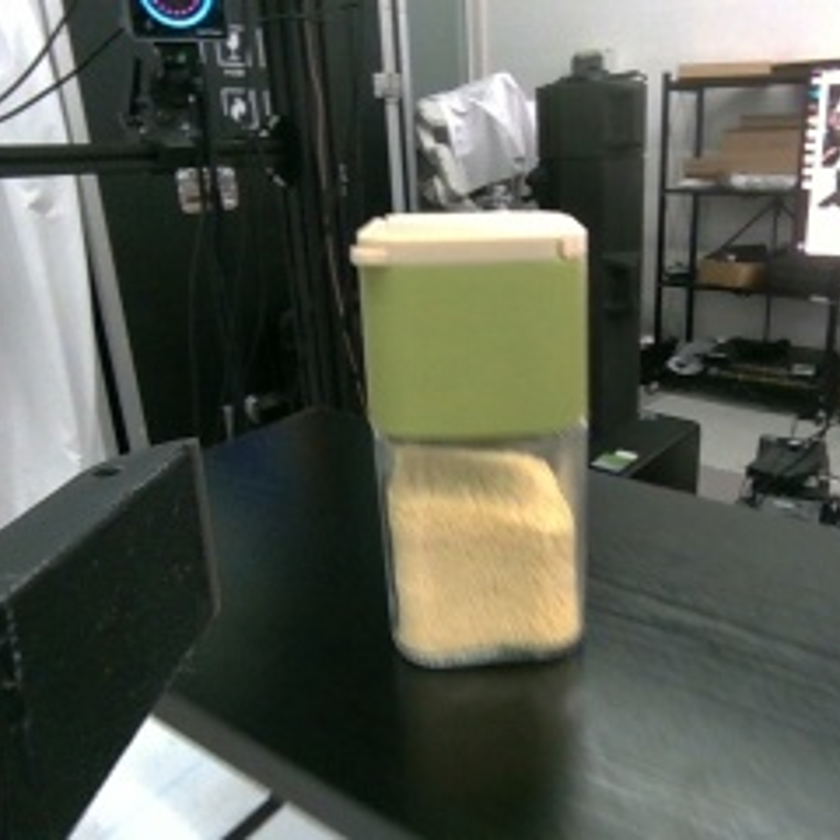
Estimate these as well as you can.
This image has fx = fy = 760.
Question: Can you estimate how wide the container seen at (470,274) actually is? Measure in cm. Number only.
Answer: 6

Question: What's the biggest dimension of the container seen at (470,274)? Measure in cm. Number only.
Answer: 13

Question: What's the distance to the container seen at (470,274) from the camera position? Measure in cm. Number only.
Answer: 19

